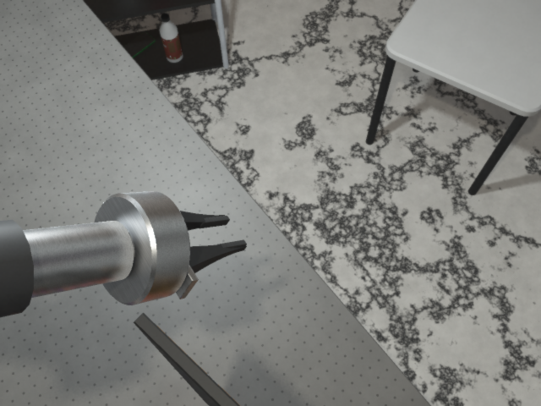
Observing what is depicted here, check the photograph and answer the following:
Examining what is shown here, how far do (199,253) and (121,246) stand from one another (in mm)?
70

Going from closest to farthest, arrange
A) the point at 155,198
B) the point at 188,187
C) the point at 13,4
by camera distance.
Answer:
the point at 155,198
the point at 188,187
the point at 13,4

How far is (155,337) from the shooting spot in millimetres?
314

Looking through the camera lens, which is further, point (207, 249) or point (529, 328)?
point (529, 328)

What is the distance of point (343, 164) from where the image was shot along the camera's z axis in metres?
1.84

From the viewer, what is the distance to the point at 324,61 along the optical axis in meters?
2.06

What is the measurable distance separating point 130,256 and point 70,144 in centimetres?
63.5

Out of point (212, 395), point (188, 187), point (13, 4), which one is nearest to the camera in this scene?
point (212, 395)

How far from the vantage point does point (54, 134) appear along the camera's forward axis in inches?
37.13

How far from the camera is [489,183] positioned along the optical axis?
1801mm

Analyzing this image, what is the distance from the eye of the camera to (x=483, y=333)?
1.57m

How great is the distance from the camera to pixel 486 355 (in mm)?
1544

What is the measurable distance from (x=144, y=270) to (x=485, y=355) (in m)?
1.42

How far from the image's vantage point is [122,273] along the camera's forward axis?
14.50 inches

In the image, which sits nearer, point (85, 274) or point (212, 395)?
point (212, 395)

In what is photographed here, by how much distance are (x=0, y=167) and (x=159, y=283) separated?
0.67 m

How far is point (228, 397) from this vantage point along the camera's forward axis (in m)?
0.30

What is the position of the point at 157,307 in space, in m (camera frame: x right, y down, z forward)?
(-0.167, 0.154, 0.798)

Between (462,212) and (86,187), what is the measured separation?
126.6cm

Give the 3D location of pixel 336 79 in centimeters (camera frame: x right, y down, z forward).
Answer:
(24.4, -46.2, 201.6)

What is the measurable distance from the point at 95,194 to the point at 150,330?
618 millimetres

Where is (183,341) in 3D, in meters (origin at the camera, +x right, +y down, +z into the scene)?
(-0.125, 0.198, 0.775)
